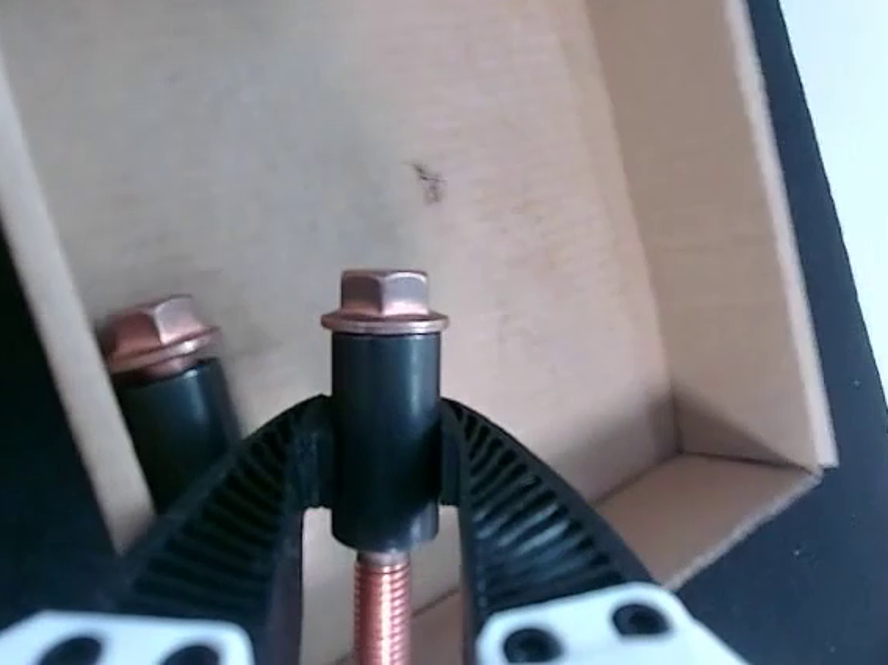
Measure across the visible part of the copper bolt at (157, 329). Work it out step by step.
Real size ≈ 1.3 cm
Endpoints: (150, 303), (169, 374)
Size in the image = √((169 - 150)² + (374 - 303)²) = 73 px
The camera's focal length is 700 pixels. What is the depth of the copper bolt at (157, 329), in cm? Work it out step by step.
Depth = focal length × real size / size in the image = 700 × 1.3 / 73 = 12.5 cm
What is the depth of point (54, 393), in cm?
13.4
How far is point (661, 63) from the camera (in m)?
0.204
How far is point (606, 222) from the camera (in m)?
0.214
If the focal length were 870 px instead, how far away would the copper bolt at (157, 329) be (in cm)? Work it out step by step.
Depth = focal length × real size / size in the image = 870 × 1.3 / 73 = 15.5 cm
